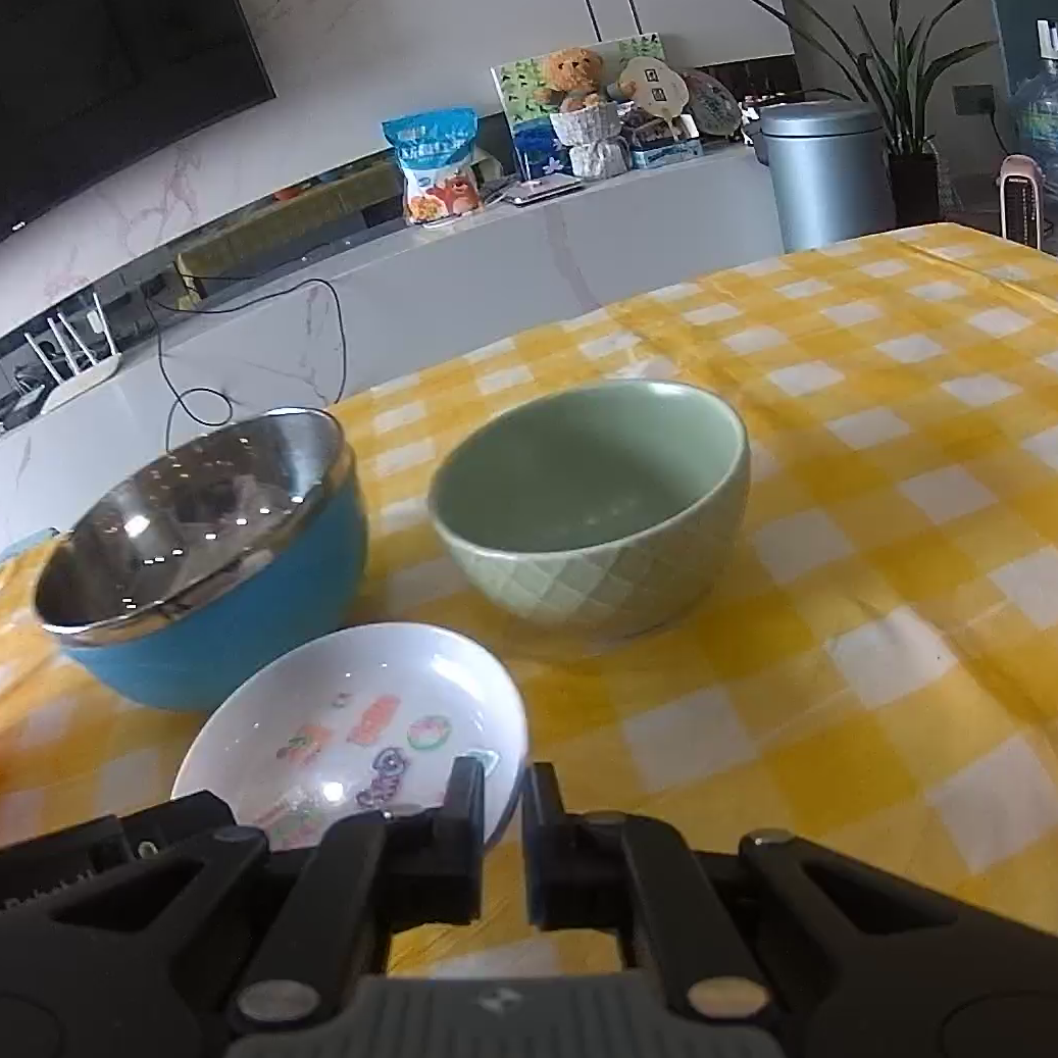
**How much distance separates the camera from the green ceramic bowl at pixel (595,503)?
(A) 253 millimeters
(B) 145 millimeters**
(A)

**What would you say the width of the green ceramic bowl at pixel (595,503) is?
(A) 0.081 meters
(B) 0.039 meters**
(A)

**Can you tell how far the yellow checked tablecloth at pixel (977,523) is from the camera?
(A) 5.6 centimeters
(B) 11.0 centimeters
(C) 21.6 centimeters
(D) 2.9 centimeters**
(C)

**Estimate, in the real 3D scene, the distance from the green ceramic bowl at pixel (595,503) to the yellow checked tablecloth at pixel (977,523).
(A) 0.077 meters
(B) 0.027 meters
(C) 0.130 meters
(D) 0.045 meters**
(C)

